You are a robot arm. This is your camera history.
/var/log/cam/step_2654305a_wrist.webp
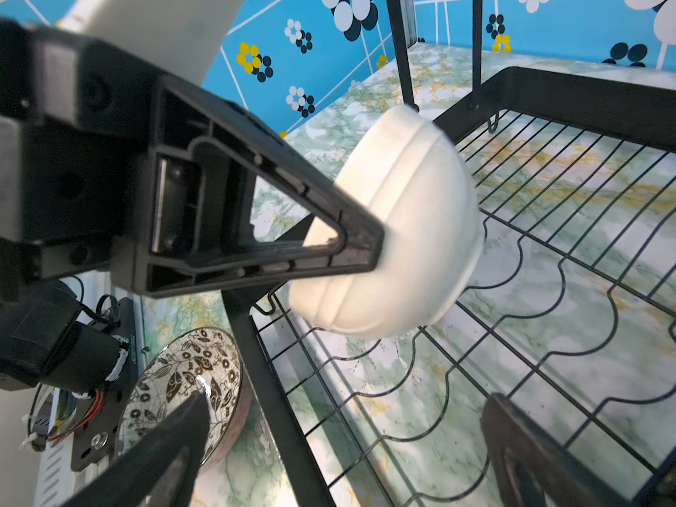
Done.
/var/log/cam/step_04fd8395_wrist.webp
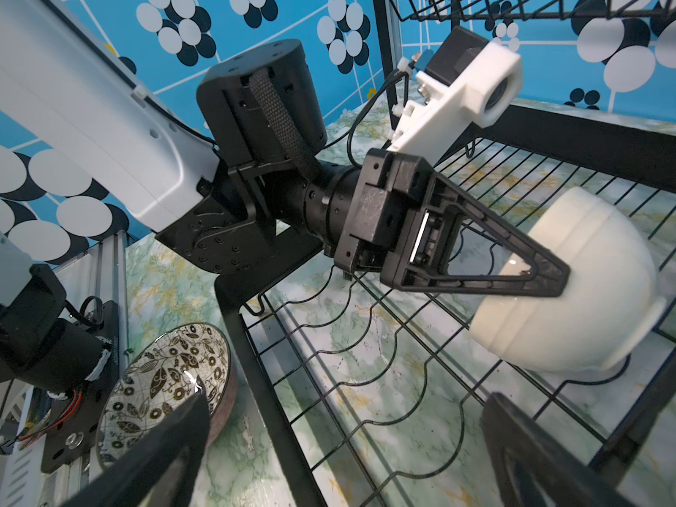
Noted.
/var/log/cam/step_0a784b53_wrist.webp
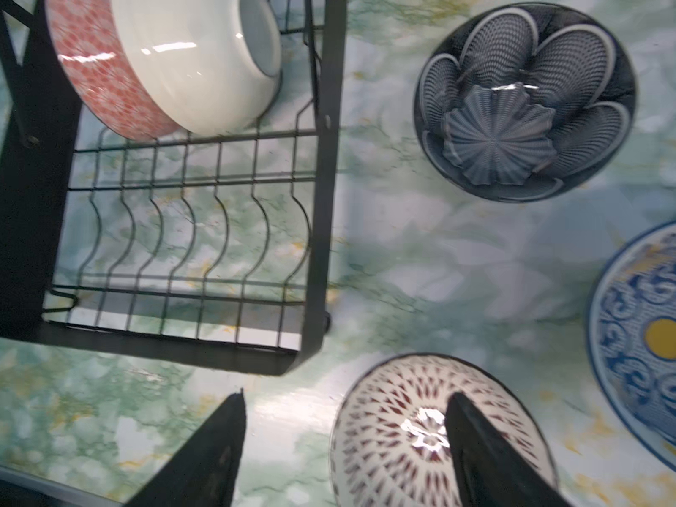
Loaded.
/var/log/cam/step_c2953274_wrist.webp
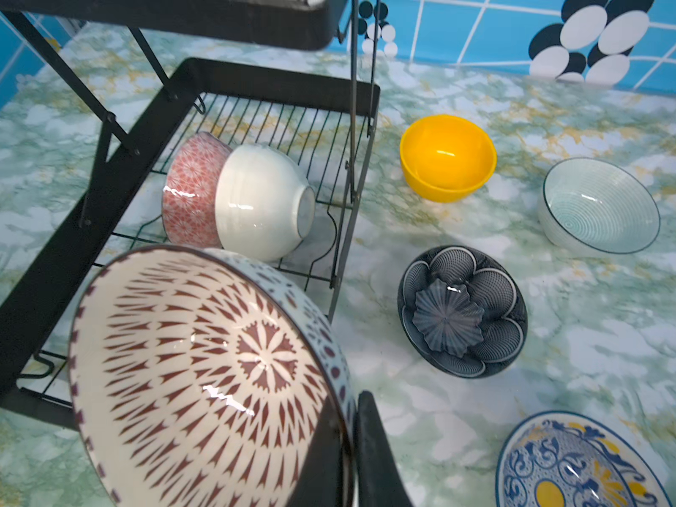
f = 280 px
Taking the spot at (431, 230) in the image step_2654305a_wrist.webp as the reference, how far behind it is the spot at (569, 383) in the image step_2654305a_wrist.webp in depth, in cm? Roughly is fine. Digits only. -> 9
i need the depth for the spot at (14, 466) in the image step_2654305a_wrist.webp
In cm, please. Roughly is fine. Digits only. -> 31
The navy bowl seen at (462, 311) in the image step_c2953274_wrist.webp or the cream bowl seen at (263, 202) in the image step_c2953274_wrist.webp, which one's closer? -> cream bowl
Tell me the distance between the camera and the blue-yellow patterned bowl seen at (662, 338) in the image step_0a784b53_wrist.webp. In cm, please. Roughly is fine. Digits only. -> 17
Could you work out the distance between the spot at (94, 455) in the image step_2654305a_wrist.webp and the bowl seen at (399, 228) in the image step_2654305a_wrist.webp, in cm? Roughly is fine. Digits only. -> 38
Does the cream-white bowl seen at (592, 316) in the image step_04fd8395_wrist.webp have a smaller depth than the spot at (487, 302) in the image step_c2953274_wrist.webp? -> Yes
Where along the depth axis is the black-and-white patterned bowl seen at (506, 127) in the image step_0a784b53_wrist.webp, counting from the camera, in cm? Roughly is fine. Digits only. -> 20
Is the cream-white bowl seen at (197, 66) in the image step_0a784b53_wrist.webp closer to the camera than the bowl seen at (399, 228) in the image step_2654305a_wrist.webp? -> No
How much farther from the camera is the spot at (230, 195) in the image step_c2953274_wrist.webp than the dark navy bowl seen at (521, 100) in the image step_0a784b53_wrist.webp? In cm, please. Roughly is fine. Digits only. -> 5
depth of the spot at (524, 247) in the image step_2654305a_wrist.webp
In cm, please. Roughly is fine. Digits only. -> 27
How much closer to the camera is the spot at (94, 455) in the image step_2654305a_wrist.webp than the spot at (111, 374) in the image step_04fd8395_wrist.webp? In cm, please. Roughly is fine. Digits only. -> 4
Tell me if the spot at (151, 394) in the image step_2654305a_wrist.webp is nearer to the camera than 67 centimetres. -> Yes
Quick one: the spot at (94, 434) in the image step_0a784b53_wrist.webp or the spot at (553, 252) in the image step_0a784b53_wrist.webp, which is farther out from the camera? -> spot at (94, 434) in the image step_0a784b53_wrist.webp
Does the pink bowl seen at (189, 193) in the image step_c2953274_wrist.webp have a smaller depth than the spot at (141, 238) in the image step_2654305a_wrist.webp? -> No
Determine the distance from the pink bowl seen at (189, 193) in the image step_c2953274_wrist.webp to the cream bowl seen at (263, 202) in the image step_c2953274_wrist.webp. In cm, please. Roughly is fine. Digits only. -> 7
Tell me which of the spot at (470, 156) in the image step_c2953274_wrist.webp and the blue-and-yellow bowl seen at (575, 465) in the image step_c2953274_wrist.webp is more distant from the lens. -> spot at (470, 156) in the image step_c2953274_wrist.webp
